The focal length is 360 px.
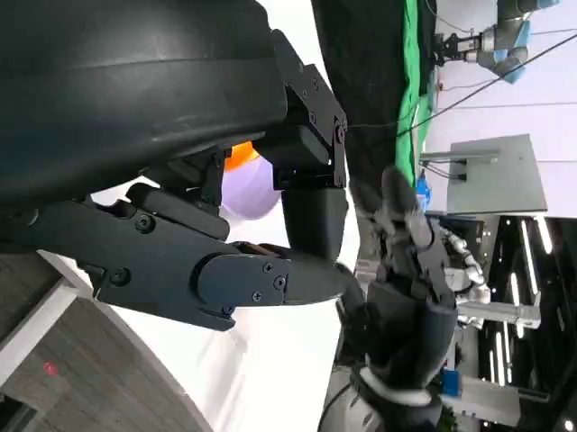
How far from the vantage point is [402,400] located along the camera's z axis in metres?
0.24

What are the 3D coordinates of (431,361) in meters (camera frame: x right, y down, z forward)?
(0.089, 0.093, 0.228)

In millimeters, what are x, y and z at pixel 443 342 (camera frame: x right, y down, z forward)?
(94, 79, 222)

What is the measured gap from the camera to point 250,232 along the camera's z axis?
0.40 m

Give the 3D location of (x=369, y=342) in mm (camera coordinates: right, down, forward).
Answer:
(53, 88, 248)

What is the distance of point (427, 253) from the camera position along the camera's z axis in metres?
0.23

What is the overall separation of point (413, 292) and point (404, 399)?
0.08 meters

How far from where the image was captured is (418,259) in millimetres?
224

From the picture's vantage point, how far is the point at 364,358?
25.3cm

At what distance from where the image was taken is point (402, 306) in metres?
0.23

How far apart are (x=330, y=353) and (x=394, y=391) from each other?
0.49 metres

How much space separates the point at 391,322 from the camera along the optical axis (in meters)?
0.23

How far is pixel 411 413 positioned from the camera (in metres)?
0.24

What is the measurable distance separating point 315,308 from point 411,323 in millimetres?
403

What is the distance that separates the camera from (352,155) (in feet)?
3.38
